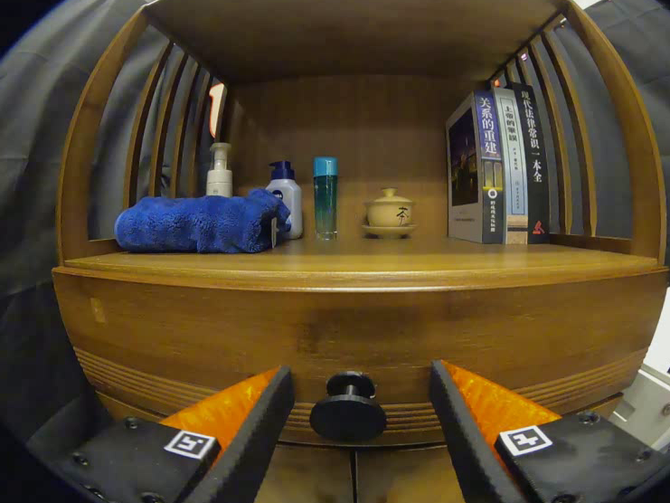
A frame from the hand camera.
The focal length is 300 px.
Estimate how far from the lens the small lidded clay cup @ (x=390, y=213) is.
Approx. 43.6cm
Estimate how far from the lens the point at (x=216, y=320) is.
Approx. 16.8cm
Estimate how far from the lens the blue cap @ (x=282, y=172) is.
Approx. 45.2cm
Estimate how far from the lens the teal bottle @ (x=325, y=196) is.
Approx. 45.2cm
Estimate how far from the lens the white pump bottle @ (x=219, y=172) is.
Approx. 44.8cm
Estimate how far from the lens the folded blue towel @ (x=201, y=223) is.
Approx. 24.6cm
